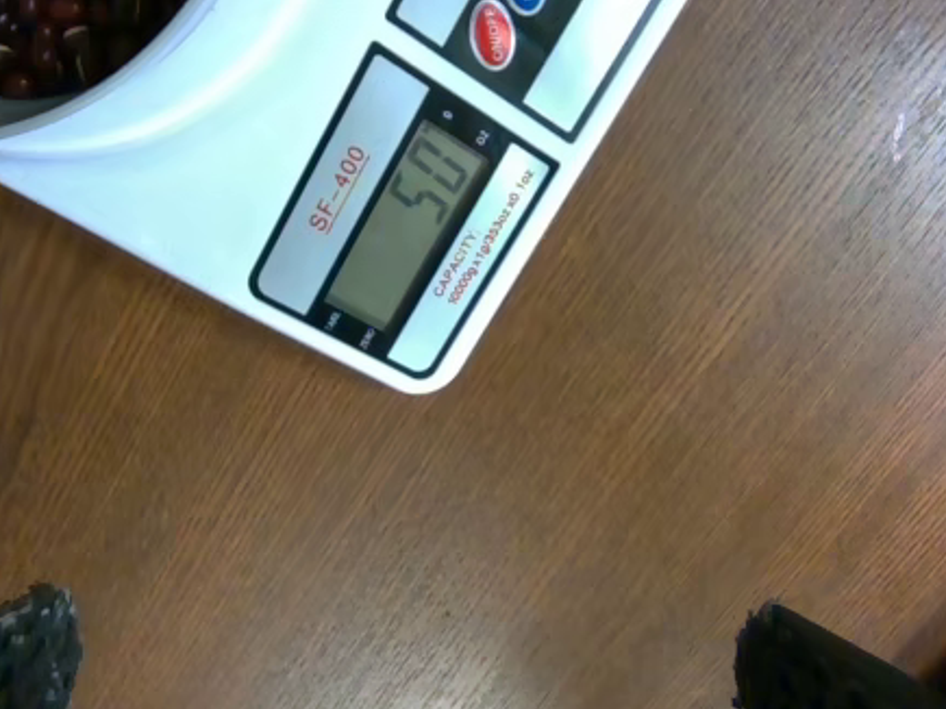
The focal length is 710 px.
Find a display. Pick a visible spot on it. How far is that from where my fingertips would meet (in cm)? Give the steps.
Where the fingertips would meet: pixel (414, 638), depth: about 9.5 cm
Display: pixel (442, 168), depth: about 17.8 cm
Ahead = object depth - fingertip depth = 17.8 - 9.5 = 8.3 cm
Right of the fingertips: about 0.6 cm
Down from the fingertips: about -8.9 cm
Distance = sqrt(ahead^2 + right^2 + down^2) = sqrt(8.3^2 + 0.6^2 + (-8.9)^2) = 12.2 cm
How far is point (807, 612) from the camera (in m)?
0.246
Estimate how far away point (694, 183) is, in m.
0.201
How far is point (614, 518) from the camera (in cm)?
23.0
